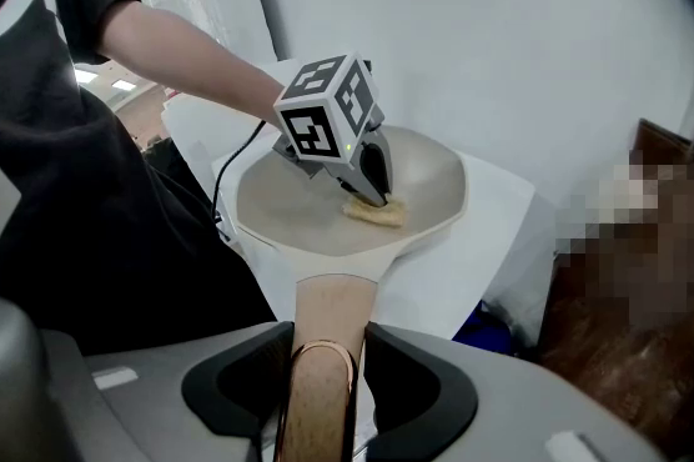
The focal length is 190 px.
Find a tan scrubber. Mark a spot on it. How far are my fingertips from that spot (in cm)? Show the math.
Where the fingertips would meet: at (319, 324), depth ≈ 10.7 cm
Tan scrubber: at (393, 214), depth ≈ 25.6 cm
Ahead = object depth − fingertip depth = 25.6 − 10.7 = 14.9 cm
Right of the fingertips ≈ 9.4 cm
Down from the fingertips ≈ -8.4 cm
Total distance = √(ahead² + right² + down²) = √(14.9² + 9.4² + (-8.4)²) = 19.5 cm
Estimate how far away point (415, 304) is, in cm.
16.2
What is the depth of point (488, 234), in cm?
18.7
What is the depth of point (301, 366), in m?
0.08
